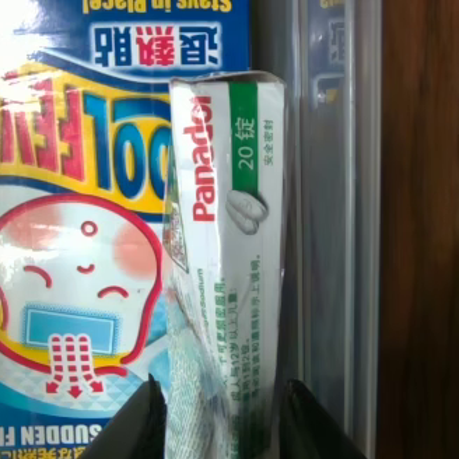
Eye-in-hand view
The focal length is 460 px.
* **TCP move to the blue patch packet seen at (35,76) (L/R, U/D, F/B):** left by 5.3 cm, up by 6.3 cm, forward by 6.5 cm
